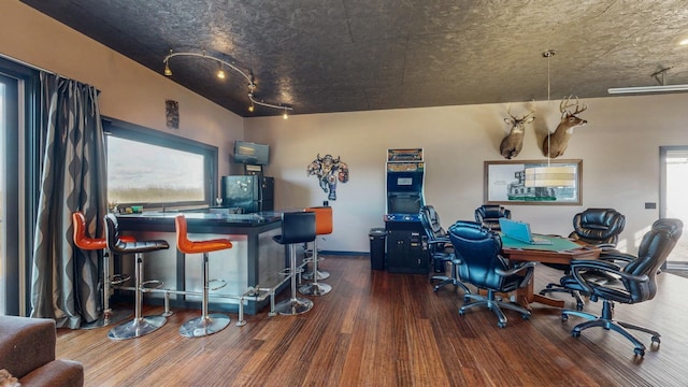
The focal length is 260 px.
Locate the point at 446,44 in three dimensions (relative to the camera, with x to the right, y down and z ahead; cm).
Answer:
(116, -168, 291)

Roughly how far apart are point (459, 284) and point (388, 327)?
141cm

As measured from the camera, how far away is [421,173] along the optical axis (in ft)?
14.4

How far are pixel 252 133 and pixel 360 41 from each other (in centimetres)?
368

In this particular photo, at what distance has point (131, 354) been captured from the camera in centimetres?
215

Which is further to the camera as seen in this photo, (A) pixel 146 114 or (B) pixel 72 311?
(A) pixel 146 114

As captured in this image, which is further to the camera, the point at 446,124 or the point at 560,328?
the point at 446,124

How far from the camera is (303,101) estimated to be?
4758mm

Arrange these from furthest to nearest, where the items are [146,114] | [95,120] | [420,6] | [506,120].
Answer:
[506,120], [146,114], [95,120], [420,6]

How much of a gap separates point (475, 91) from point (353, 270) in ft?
11.9

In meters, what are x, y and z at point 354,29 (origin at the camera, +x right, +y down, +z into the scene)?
(0.10, -1.67, 2.63)

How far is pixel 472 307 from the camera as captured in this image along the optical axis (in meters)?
2.96

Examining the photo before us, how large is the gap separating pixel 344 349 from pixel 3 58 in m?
3.77

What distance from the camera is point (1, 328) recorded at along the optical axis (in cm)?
109

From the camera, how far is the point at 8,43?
7.18ft

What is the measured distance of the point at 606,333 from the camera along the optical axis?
2.43 m

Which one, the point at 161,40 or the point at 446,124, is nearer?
the point at 161,40

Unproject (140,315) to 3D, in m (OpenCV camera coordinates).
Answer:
(-2.02, 1.21, 2.55)

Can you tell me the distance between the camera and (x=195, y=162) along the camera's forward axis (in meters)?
4.64

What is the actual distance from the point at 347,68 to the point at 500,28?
176 cm

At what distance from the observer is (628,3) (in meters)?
2.27

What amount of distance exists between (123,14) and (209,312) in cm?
310

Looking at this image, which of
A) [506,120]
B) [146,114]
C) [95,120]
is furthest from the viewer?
[506,120]
